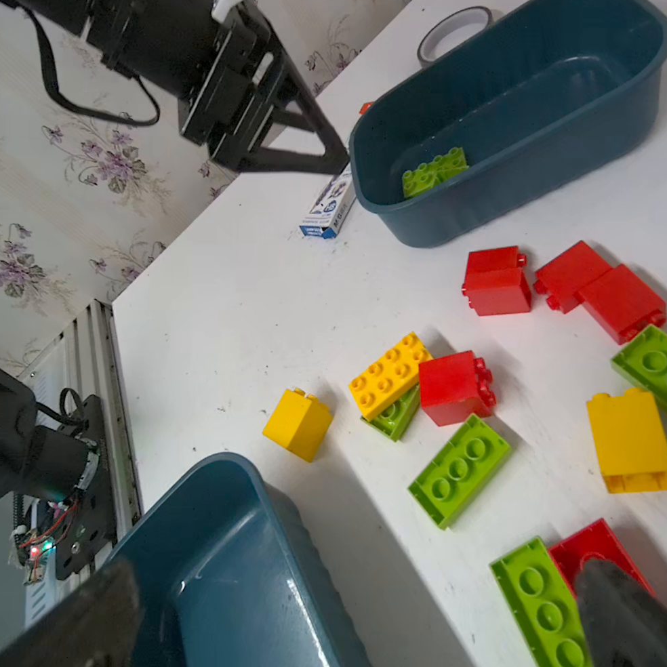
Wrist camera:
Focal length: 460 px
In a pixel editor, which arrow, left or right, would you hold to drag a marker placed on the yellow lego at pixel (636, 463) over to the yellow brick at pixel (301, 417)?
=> Left.
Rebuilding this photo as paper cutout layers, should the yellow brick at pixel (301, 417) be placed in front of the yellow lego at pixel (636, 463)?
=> No.
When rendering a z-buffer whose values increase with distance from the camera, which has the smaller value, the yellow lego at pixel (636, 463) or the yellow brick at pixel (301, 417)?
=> The yellow lego.
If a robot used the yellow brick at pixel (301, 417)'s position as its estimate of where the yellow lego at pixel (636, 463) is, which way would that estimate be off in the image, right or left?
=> Left.
